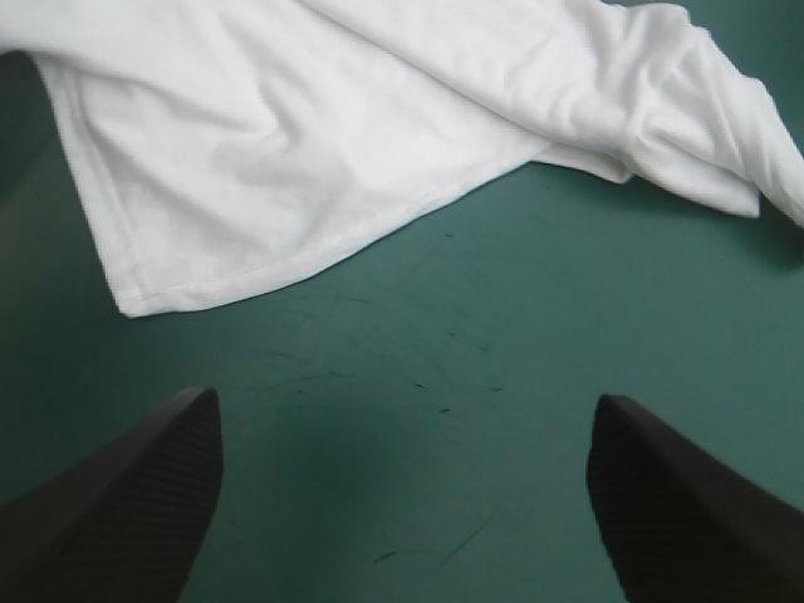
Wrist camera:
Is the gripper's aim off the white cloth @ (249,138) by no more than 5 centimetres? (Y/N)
N.

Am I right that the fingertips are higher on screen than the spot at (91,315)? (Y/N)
N.

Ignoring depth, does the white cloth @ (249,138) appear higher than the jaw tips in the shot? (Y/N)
Y.

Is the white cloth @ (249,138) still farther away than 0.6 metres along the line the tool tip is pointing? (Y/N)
N.

